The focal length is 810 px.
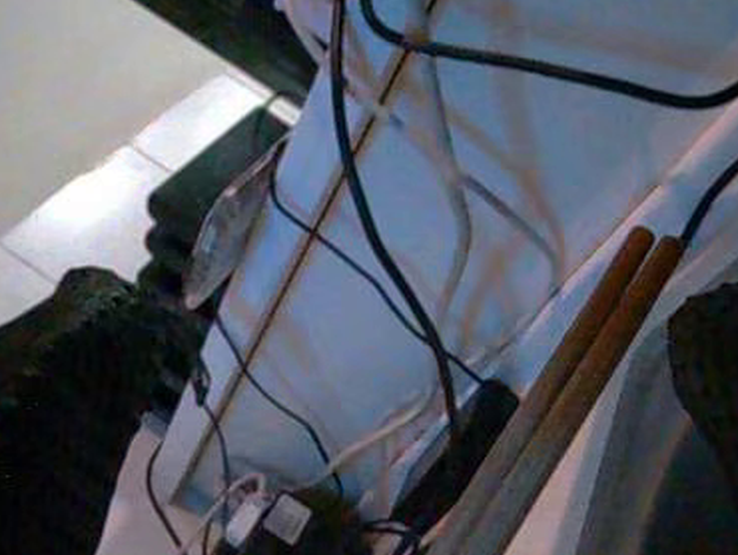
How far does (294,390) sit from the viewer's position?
69.6 centimetres

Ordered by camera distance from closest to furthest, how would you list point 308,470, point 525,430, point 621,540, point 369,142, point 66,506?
point 66,506, point 525,430, point 621,540, point 369,142, point 308,470

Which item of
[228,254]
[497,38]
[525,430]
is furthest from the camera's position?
[228,254]

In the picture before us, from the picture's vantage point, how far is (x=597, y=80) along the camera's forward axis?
0.33 m

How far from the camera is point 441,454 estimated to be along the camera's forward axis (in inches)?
22.55

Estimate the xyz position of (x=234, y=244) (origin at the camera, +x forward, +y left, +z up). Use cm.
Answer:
(55.8, 9.4, 2.4)

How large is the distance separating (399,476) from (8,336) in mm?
632

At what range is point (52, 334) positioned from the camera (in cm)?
8.0

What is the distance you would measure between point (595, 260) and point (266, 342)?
11.77 inches

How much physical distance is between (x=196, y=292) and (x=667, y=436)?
0.34 metres

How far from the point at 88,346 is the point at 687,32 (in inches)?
13.83

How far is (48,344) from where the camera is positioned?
7.8 centimetres

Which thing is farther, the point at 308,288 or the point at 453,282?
the point at 308,288

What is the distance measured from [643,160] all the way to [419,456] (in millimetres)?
323

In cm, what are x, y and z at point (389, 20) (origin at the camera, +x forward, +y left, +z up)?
(41.4, -1.1, 13.5)

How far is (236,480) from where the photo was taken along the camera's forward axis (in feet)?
2.70

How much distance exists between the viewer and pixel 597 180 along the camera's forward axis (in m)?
0.44

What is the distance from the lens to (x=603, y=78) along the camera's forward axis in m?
0.33

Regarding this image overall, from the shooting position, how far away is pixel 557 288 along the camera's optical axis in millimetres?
497

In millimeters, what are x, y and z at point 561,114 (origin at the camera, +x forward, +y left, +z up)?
(416, -101, 86)

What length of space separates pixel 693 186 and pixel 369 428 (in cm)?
36.2

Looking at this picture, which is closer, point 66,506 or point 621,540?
point 66,506
